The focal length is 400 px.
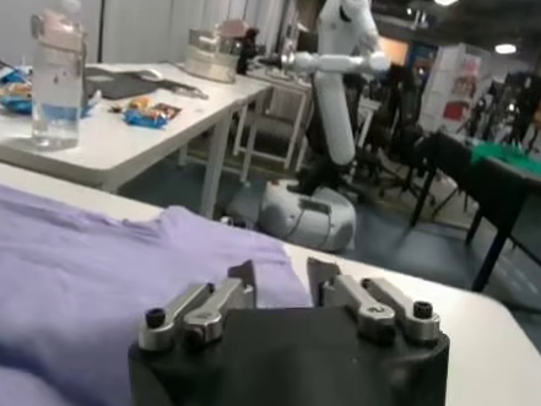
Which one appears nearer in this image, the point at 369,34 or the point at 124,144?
the point at 124,144

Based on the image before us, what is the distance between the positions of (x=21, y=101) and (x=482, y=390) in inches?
35.46

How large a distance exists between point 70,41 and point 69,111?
0.108 m

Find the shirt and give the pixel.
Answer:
(4, 263)

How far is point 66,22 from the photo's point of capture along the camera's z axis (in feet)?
2.015

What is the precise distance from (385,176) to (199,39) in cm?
250.7

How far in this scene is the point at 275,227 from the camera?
2.241 m

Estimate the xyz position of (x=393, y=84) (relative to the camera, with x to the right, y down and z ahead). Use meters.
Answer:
(1.114, -1.076, 3.595)

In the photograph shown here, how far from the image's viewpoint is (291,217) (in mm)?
2193

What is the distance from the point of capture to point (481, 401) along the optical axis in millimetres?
369

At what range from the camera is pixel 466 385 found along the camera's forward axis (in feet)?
1.267

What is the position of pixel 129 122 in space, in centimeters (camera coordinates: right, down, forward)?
(-32.6, -18.7, 94.8)

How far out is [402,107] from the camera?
345.3cm

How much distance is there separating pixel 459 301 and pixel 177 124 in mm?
801

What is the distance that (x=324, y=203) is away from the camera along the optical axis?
2323 millimetres

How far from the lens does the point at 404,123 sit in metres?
3.450

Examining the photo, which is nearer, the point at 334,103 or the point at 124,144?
the point at 124,144
